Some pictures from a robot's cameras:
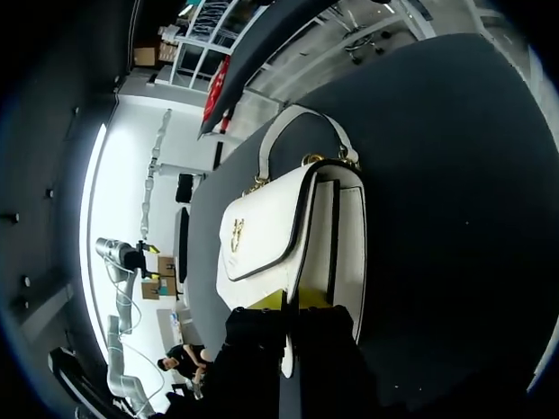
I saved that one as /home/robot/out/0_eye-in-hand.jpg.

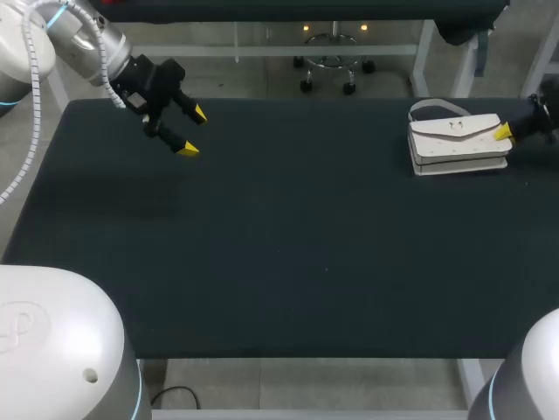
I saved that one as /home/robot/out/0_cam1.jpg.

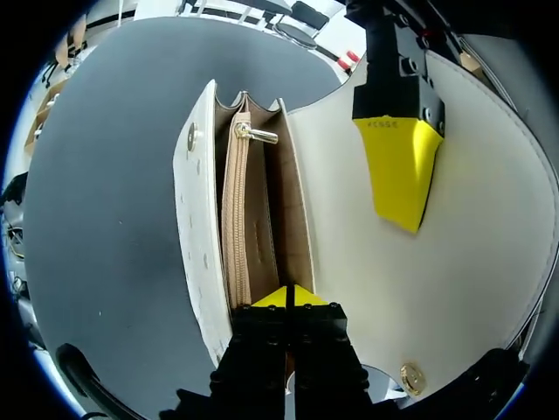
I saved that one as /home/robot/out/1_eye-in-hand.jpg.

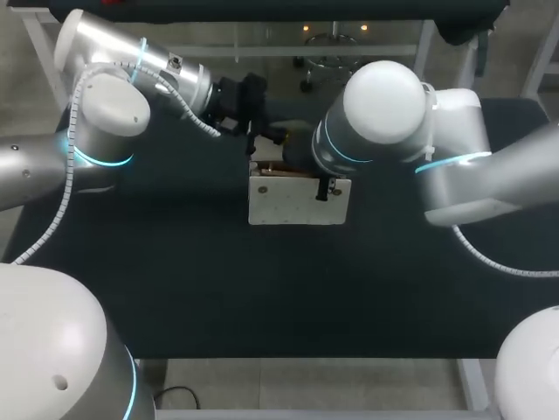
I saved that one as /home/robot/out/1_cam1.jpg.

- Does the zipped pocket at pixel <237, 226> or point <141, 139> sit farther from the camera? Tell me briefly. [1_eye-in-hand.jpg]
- My answer is point <141, 139>.
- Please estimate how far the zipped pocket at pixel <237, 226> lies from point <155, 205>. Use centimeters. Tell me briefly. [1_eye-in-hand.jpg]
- Best guess: 13.2 centimeters.
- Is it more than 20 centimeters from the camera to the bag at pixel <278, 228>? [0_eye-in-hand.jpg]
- no
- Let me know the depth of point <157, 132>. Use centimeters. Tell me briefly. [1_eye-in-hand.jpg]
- It's about 16.2 centimeters away.
